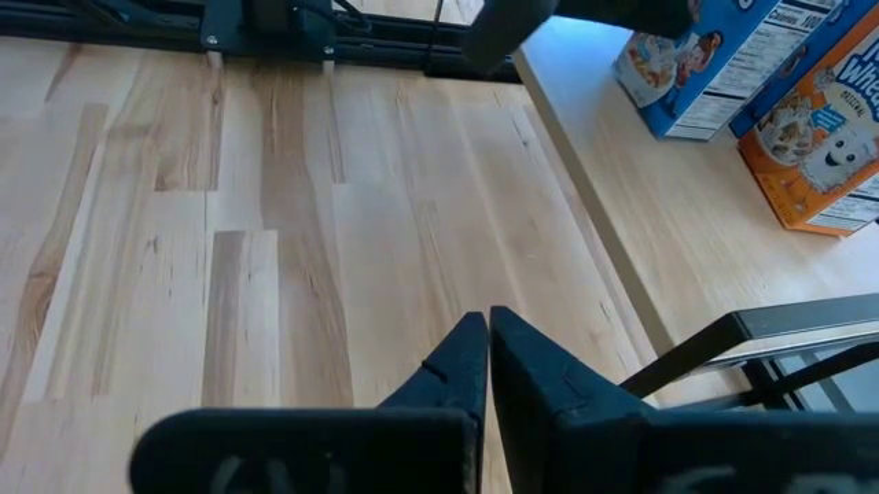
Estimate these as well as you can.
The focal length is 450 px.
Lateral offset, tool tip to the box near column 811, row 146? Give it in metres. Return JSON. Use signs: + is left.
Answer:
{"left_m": -0.185}
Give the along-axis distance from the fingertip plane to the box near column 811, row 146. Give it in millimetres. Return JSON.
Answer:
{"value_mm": 147}
